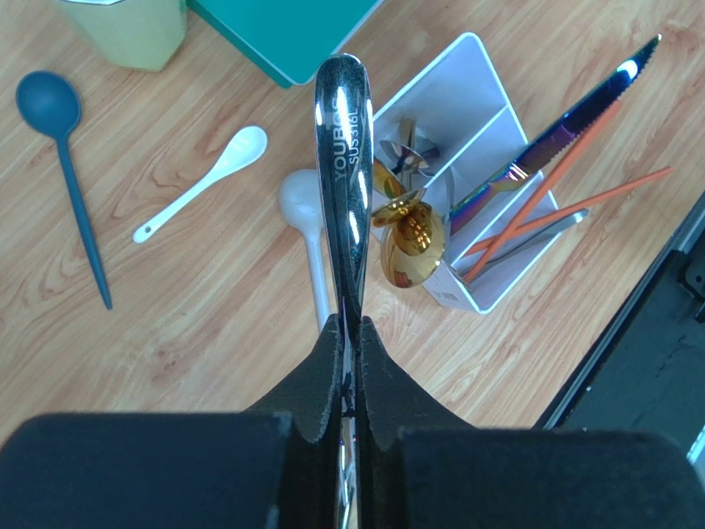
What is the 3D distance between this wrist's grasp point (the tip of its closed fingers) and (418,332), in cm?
25.8

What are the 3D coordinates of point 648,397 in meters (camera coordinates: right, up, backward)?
(0.269, -0.122, -0.429)

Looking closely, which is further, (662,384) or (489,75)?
(662,384)

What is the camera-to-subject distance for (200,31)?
1.238 feet

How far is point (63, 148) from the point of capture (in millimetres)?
349

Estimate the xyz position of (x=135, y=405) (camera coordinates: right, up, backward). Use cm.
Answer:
(-16.4, -10.6, -35.7)

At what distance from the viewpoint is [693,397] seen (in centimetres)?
43.6

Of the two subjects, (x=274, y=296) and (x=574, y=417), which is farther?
(x=574, y=417)

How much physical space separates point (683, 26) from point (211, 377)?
54.3 centimetres

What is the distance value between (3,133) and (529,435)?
1.407ft

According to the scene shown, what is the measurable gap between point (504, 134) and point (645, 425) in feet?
1.006

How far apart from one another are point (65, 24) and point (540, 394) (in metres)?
0.486

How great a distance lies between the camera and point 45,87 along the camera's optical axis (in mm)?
338

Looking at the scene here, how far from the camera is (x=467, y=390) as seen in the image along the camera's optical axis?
1.324 feet

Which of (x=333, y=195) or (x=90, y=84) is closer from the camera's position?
(x=333, y=195)

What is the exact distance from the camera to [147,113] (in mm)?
368

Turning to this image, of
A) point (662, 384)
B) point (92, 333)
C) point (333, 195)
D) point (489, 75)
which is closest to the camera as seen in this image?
point (333, 195)

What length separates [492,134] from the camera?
1.045ft

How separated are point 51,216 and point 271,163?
0.168 m

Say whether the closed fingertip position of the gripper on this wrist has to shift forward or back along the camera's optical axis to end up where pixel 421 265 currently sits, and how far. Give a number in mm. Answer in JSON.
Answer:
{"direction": "forward", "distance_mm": 89}

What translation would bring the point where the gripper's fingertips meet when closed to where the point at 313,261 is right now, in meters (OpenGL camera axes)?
(-0.030, 0.022, -0.234)

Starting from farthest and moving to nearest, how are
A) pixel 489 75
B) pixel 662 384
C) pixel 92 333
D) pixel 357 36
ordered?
1. pixel 662 384
2. pixel 357 36
3. pixel 92 333
4. pixel 489 75

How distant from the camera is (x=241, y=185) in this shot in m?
0.378

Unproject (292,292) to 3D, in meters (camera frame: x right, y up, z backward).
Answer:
(-0.048, -0.022, -0.381)

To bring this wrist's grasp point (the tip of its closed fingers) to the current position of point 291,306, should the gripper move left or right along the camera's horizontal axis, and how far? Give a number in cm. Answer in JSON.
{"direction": "left", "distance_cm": 4.8}

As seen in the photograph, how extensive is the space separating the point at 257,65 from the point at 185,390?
0.858 feet

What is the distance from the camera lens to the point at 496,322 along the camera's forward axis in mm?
411
